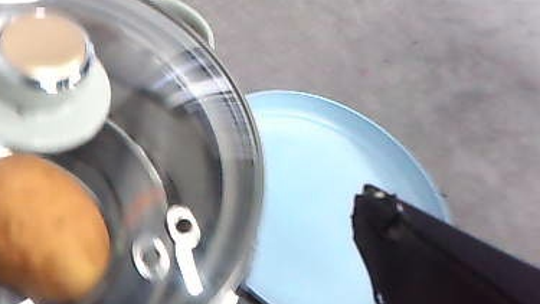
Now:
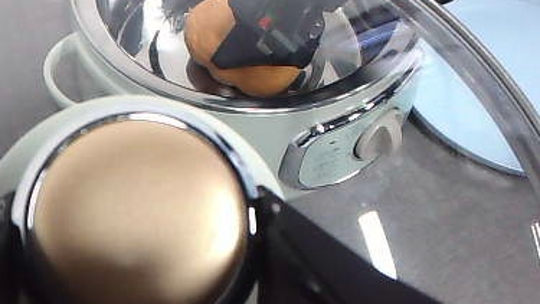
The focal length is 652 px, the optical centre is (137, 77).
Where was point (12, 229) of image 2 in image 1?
on the gripper
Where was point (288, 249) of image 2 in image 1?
on the gripper
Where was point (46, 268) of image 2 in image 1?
moved
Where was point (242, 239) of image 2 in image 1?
moved
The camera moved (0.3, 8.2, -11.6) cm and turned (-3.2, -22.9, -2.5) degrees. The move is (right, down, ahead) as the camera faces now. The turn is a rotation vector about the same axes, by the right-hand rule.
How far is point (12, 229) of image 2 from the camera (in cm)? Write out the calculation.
Match in image 1: it moves with the camera, so can't triangulate
Estimated depth ≈ 11.3 cm
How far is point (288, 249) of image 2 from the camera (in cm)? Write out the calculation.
Match in image 1: it moves with the camera, so can't triangulate
Estimated depth ≈ 10.2 cm
